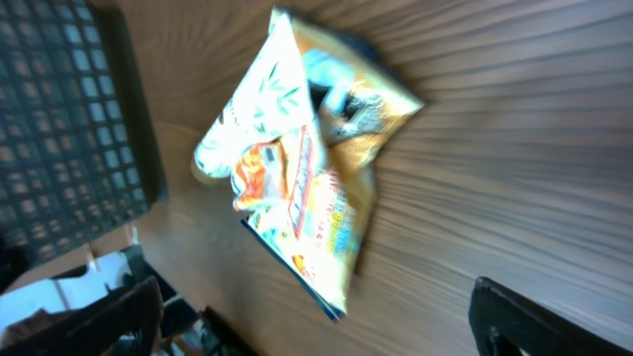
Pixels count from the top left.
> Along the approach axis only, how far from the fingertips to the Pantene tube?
Approximately 0.155 m.
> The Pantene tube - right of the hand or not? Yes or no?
no
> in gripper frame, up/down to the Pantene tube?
About 0.020 m up.
